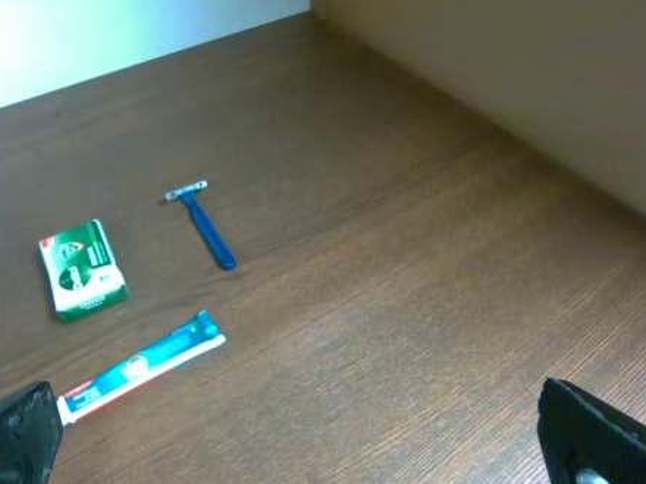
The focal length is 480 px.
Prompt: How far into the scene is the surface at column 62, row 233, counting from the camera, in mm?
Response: 421 millimeters.

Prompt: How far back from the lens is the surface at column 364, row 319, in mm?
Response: 409 millimeters.

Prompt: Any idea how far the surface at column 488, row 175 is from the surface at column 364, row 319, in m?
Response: 0.239 meters.

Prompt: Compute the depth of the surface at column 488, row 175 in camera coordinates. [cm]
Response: 53.8 centimeters.

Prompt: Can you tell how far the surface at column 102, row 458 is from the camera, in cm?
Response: 32.3 centimeters.

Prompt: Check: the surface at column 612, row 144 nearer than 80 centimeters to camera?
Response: Yep.

